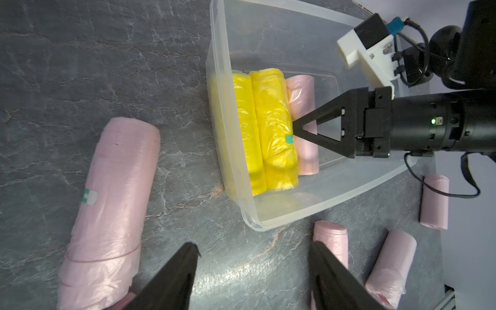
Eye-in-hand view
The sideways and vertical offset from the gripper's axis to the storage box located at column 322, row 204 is 76 mm to the right and 37 mm down.
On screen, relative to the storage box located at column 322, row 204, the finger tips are lower.
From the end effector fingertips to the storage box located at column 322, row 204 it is 113 mm.
